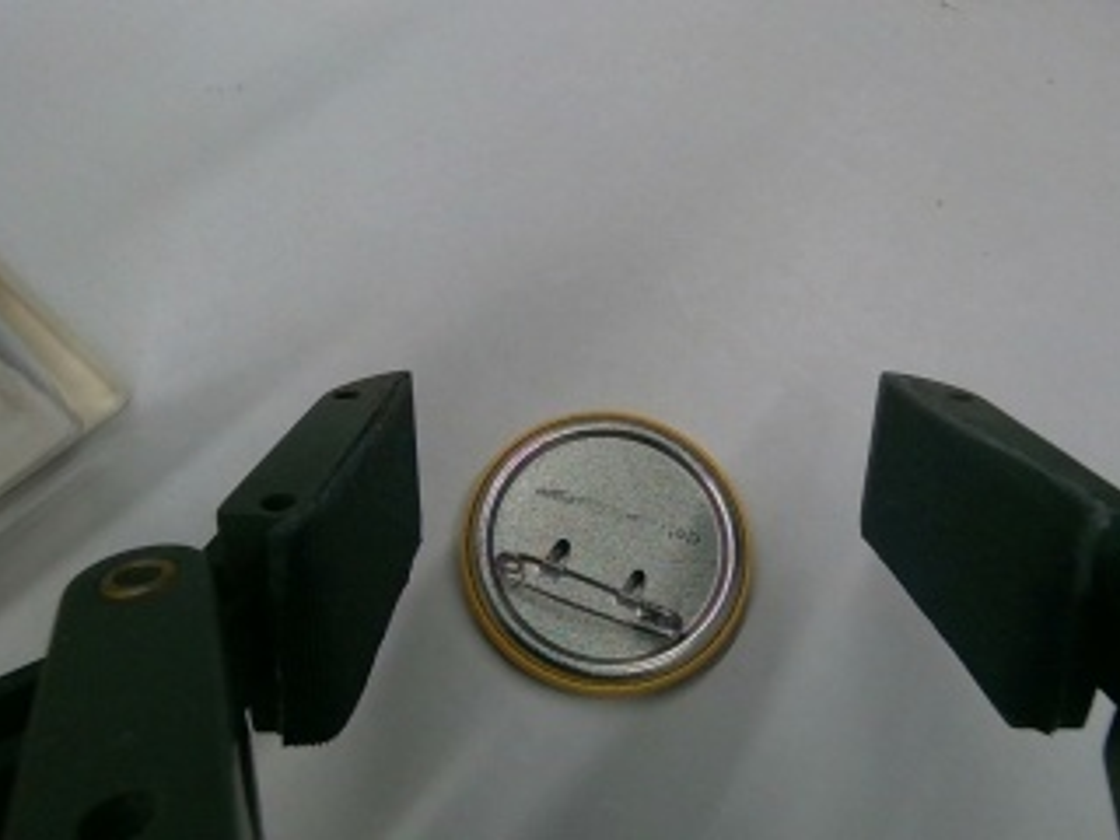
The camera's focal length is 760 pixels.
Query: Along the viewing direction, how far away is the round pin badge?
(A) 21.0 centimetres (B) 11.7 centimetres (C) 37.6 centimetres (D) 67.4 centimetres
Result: B
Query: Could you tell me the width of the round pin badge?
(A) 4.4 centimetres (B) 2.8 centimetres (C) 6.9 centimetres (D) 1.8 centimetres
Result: A
